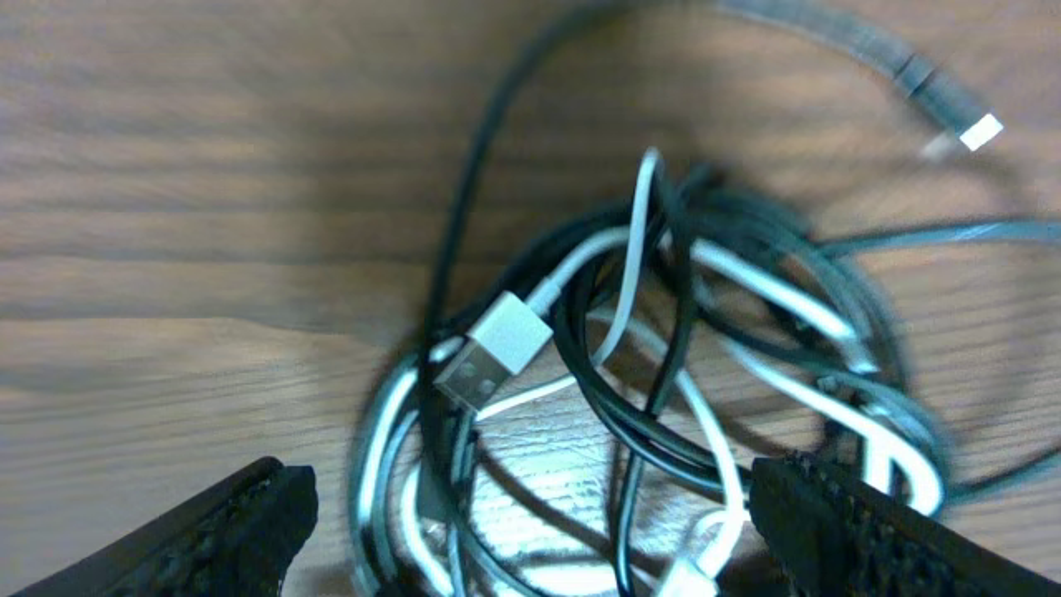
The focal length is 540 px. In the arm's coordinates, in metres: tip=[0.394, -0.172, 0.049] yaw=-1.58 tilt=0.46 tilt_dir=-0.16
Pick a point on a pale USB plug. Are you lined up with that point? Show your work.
Pale USB plug: at (509, 334)
Where the gripper would land: (516, 420)
Error right in the image: about -0.003 m
Error up in the image: about 0.025 m
Image right, in the arm's axes = (cos(yaw), sin(yaw)) = (cos(-1.58), sin(-1.58)) = (-0.009, -1.000)
Image up, in the arm's axes = (-sin(yaw), cos(yaw)) = (1.000, -0.009)
Move = error right * image right + error up * image up = -0.003 * (-0.009, -1.000) + 0.025 * (1.000, -0.009) = (0.025, 0.003) m
Goal = tip + move = (0.394, -0.172) + (0.025, 0.003) = (0.419, -0.169) m
Distance to move = sqrt(0.025^2 + 0.003^2) = 0.025 m
Lined up (within 0.02 m)? 0.025 >= 0.02, so no
